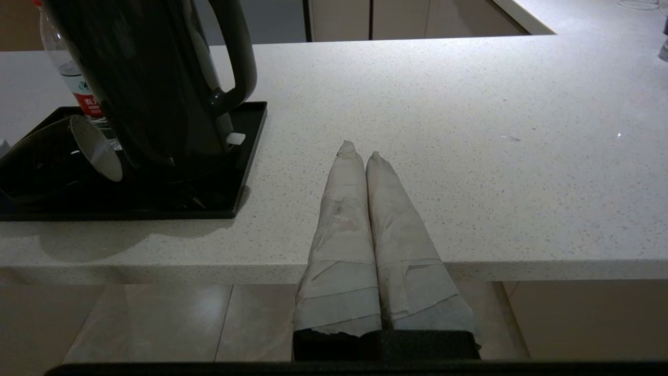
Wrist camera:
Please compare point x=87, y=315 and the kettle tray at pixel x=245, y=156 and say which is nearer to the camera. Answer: The kettle tray at pixel x=245, y=156.
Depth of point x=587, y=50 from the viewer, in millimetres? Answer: 662 mm.
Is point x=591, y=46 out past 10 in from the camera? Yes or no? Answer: Yes.
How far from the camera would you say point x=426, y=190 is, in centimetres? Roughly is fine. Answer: 40 cm.
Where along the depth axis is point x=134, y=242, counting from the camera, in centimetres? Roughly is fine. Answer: 37 cm.
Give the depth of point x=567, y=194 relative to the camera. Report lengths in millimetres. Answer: 393 mm.
